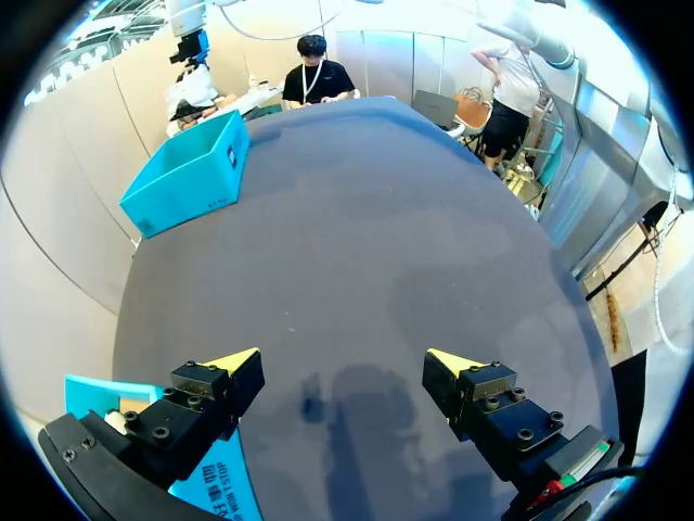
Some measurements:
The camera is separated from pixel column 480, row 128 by 137.9 cm.
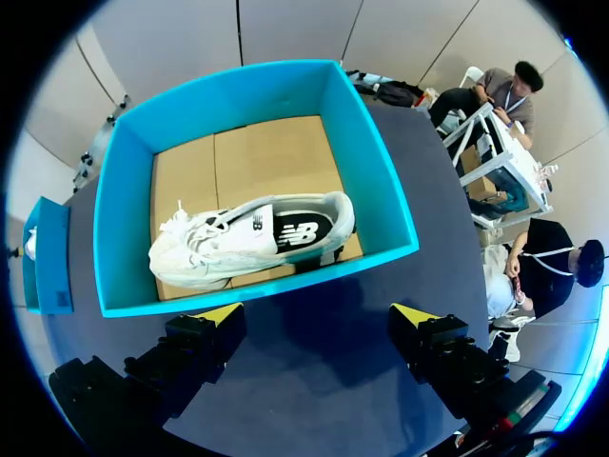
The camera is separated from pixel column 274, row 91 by 26.2 cm.
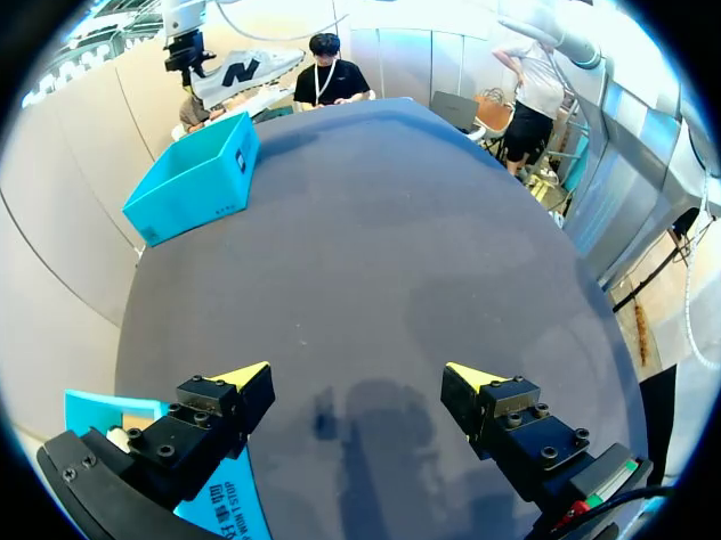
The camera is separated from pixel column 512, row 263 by 34.2 cm.
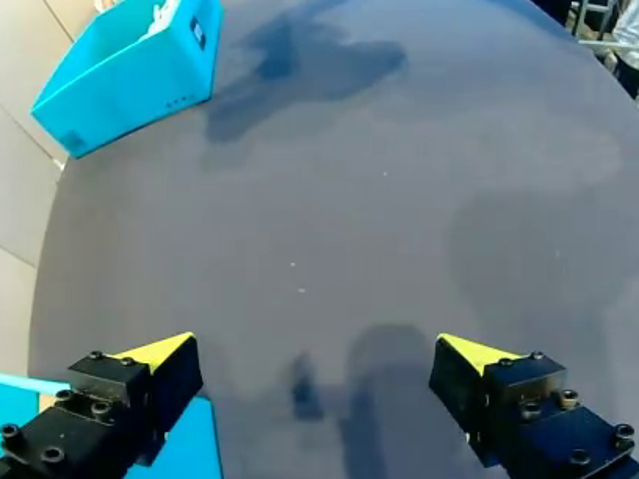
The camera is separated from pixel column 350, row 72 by 41.3 cm.
